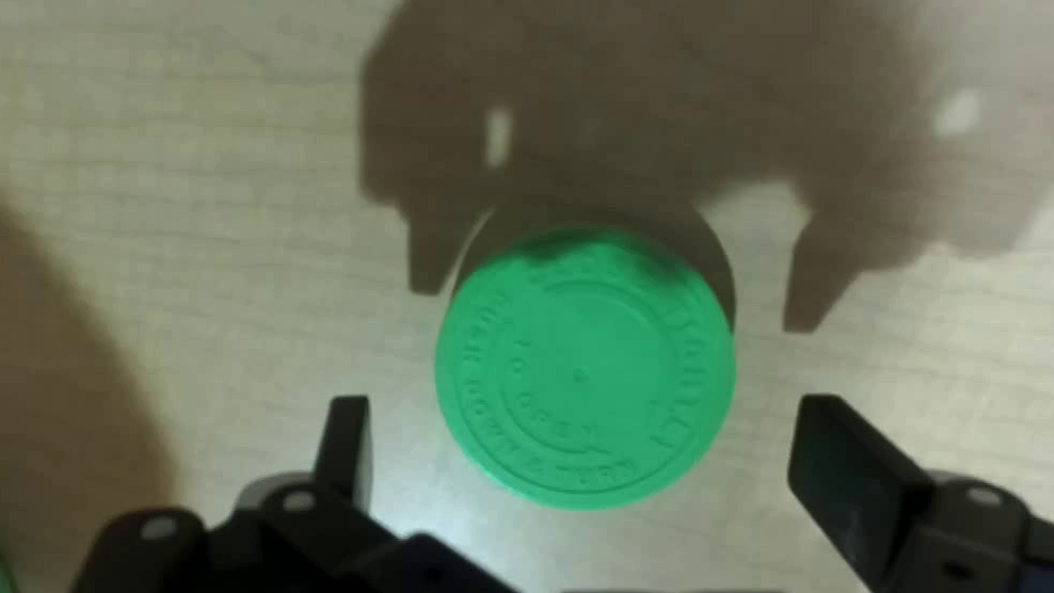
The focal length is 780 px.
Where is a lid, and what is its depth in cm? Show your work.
Location: (587, 370)
Endpoints: (434, 369), (734, 369)
Size in the image = 734 - 434 = 300 px
True size ≈ 7.0 cm
Distance = focal length * true size / size in the image = 780 * 7.0 / 300 = 18.2 cm
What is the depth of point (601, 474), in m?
0.192
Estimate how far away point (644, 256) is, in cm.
17.9
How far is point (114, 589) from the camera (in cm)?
9.4
